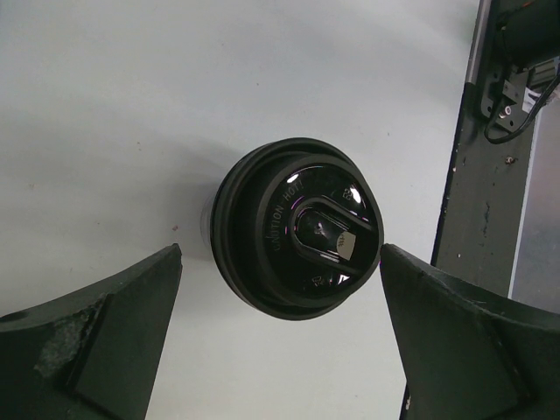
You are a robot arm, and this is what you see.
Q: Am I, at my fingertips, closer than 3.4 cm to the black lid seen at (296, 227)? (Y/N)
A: Y.
